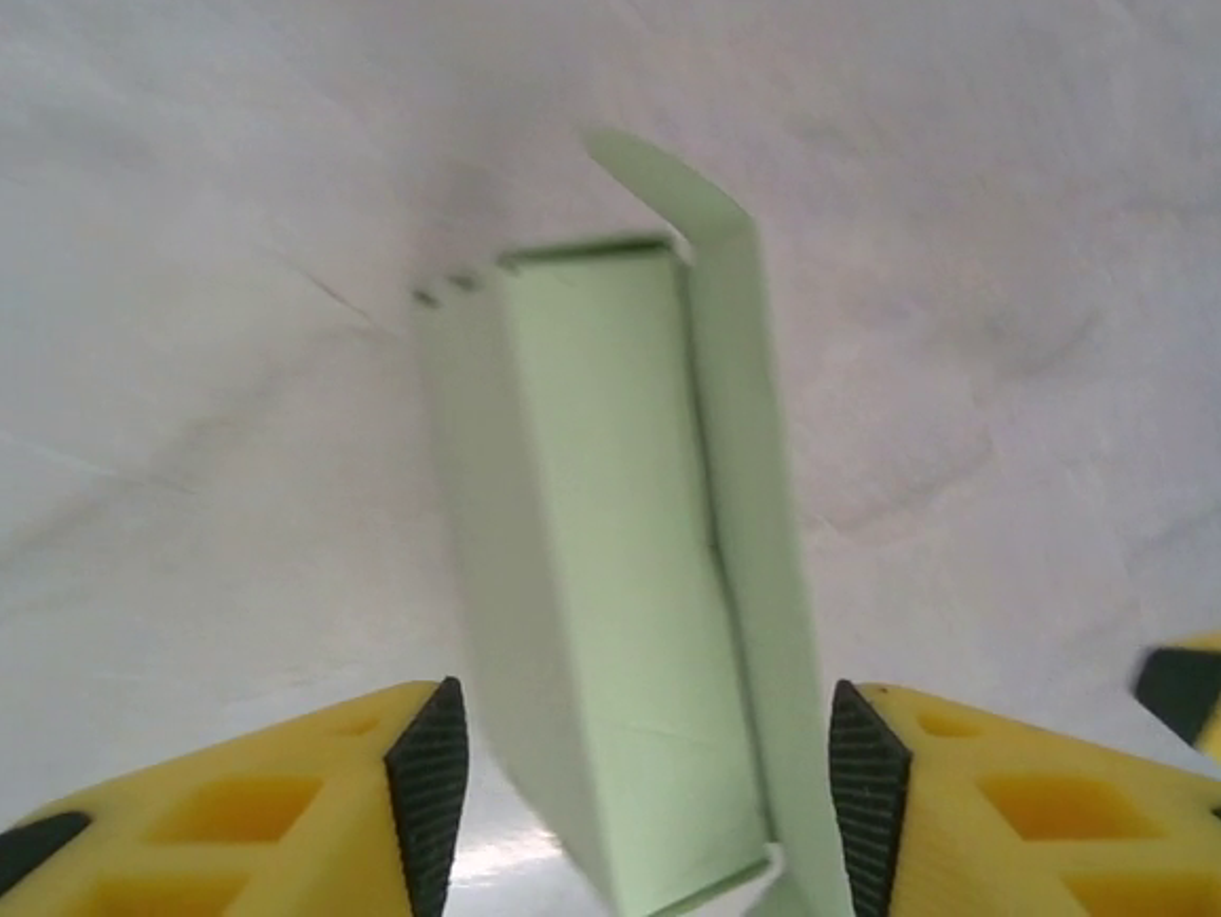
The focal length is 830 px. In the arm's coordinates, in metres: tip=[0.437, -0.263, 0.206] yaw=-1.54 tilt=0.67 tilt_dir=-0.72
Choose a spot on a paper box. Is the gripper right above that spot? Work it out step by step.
Paper box: at (613, 601)
Where the gripper would land: (365, 539)
Gap right in the image ≈ 0.033 m
Gap up in the image ≈ -0.003 m
Image right, in the arm's axes = (cos(yaw), sin(yaw)) = (cos(-1.54), sin(-1.54)) = (0.031, -1.000)
Image up, in the arm's axes = (-sin(yaw), cos(yaw)) = (1.000, 0.031)
Move = gap right × image right + gap up × image up = 0.033 × (0.031, -1.000) + (-0.003) × (1.000, 0.031) = (-0.002, -0.033) m
Goal = tip + move = (0.437, -0.263) + (-0.002, -0.033) = (0.435, -0.296) m
Distance to move = √((-0.002)² + (-0.033)²) = 0.033 m
Lined up (within 0.02 m)? 0.033 ≥ 0.02, so no
